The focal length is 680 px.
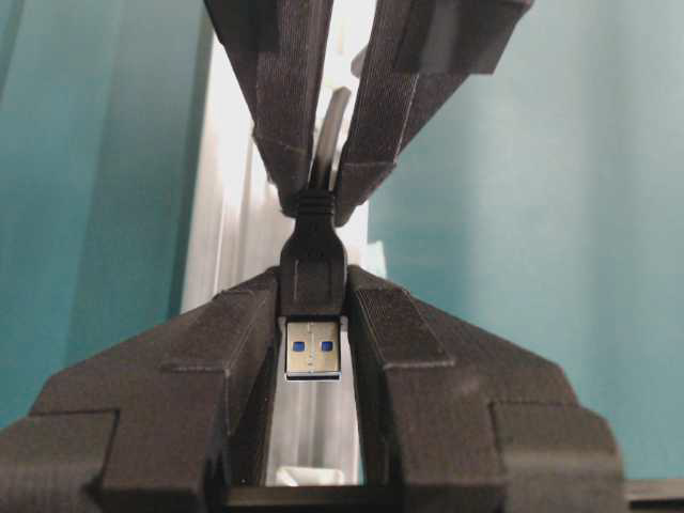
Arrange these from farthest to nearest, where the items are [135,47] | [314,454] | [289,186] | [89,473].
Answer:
[135,47] > [314,454] > [289,186] > [89,473]

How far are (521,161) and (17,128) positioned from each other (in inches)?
7.83

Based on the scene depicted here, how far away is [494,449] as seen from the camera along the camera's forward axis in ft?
0.232

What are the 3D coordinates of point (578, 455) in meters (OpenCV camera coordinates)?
(0.025, 0.021, 0.069)

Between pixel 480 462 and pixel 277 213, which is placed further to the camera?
pixel 277 213

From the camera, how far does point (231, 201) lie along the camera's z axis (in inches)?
9.75

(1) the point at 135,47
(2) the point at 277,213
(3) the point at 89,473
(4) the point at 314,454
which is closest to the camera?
(3) the point at 89,473

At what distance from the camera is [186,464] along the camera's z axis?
69 mm

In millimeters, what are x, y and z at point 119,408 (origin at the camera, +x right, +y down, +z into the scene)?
(-24, 18, 78)

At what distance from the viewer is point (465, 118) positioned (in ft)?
0.906

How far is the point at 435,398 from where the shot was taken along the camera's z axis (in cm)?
7.9

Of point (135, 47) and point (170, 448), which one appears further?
point (135, 47)

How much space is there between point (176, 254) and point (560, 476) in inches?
7.98

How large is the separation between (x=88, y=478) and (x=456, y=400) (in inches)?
1.61

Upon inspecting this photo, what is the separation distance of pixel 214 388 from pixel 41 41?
0.801 ft

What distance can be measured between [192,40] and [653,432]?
0.233 metres

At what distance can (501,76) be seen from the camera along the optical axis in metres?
0.283

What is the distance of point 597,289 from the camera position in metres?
0.257

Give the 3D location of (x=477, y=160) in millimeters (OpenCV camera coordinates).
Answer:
(59, -36, 271)

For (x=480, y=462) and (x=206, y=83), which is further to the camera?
(x=206, y=83)

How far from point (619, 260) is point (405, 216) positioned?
8.4cm

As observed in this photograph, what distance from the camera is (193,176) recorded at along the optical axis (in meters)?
0.263

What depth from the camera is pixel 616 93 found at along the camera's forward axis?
0.283m
